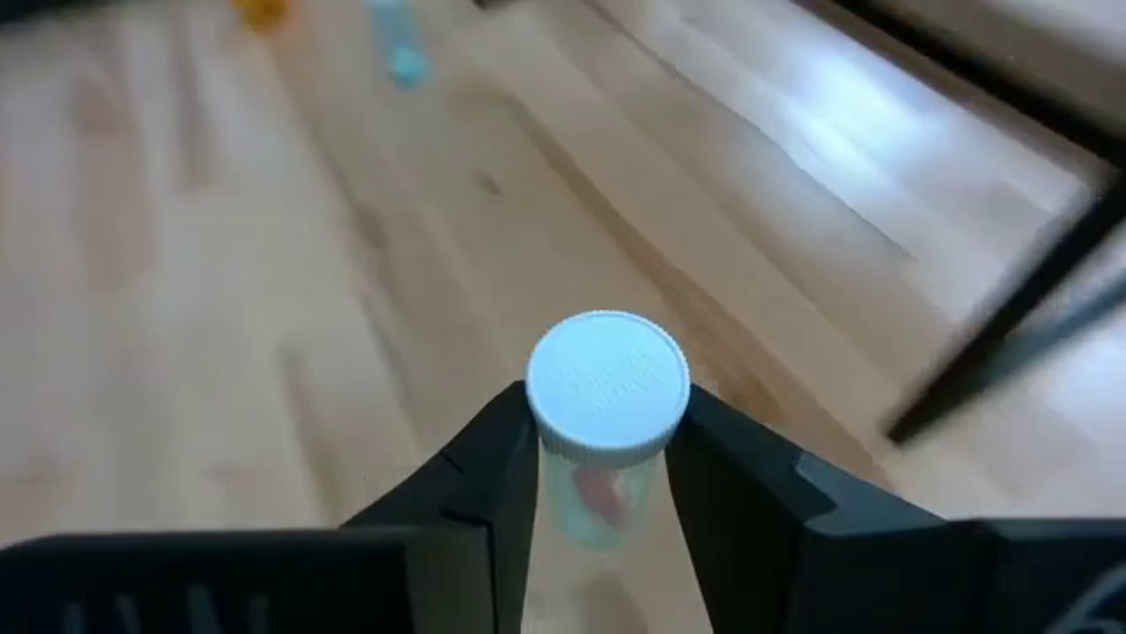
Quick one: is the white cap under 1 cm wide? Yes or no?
No.
